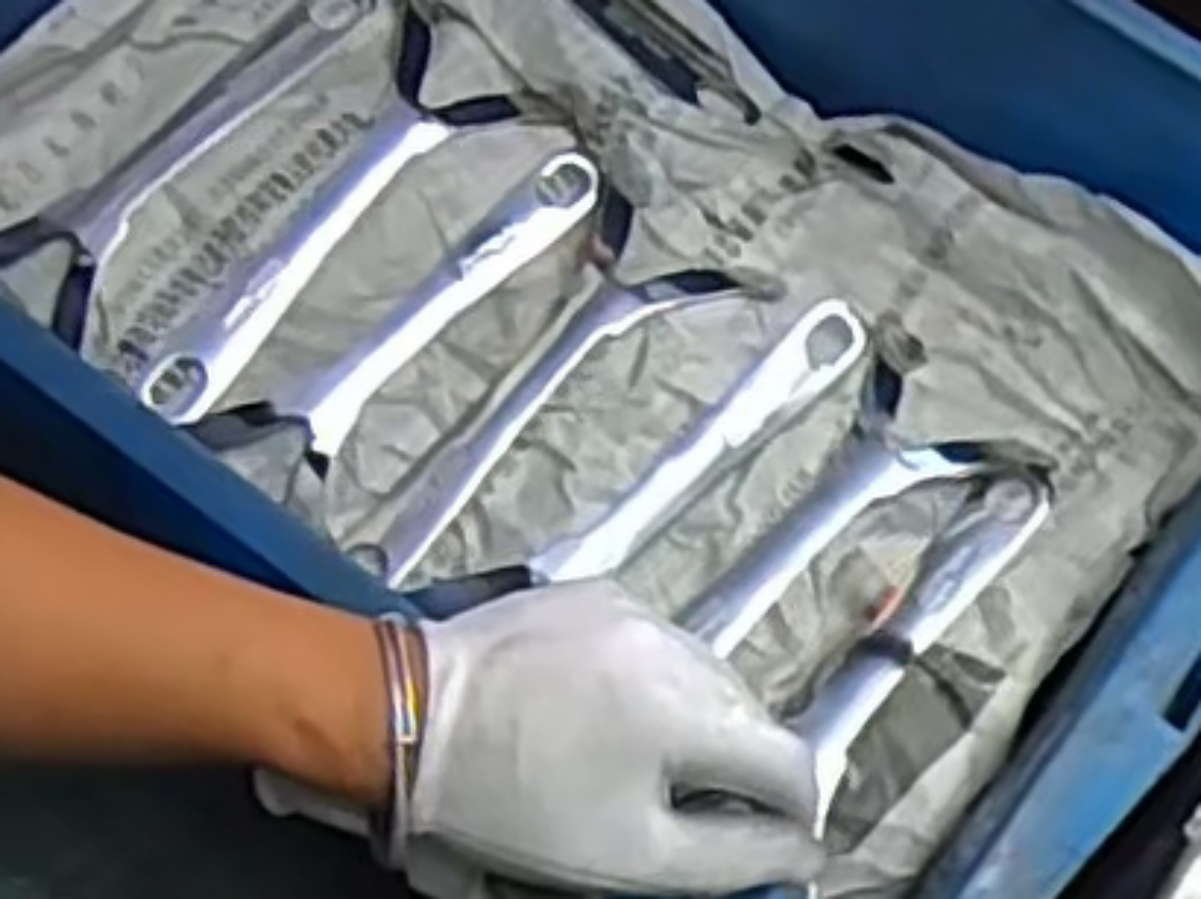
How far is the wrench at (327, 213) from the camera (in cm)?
72.1
